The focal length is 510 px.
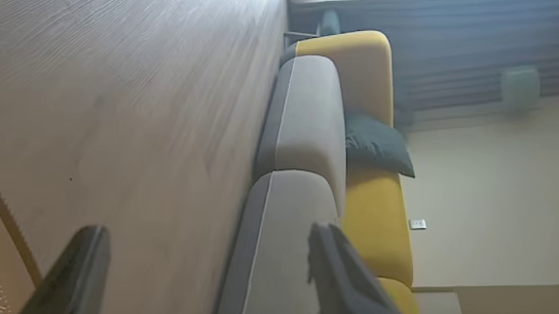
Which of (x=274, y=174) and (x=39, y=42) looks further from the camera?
(x=274, y=174)

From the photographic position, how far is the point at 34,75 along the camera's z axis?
74.1cm

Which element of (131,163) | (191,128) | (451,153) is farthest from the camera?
(451,153)

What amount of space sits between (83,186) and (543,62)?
3919 millimetres

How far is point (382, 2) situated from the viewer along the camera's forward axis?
146.61 inches

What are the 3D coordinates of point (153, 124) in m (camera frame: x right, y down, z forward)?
(-0.302, -0.079, 1.172)

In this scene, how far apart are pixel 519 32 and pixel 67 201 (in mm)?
3814

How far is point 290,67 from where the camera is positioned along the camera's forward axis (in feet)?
9.313

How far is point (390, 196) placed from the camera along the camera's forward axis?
105.65 inches

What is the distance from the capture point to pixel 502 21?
380.6cm

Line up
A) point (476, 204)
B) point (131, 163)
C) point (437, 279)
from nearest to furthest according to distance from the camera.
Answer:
point (131, 163) → point (437, 279) → point (476, 204)

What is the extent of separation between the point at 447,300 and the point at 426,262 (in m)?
0.249

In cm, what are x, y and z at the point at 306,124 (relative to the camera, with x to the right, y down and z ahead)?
(11.3, -14.5, 226.4)

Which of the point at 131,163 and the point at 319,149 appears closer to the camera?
the point at 131,163

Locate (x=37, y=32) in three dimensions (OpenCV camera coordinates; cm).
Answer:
(-38.2, -19.8, 75.6)

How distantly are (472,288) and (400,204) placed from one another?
0.543m

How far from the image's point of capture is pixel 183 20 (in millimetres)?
1442

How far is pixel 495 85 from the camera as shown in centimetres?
401.5

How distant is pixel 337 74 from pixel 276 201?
4.345 feet

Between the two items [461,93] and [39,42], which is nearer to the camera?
[39,42]

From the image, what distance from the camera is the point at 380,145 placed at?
9.585ft

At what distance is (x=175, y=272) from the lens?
1.215 m

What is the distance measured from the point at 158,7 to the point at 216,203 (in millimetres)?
633
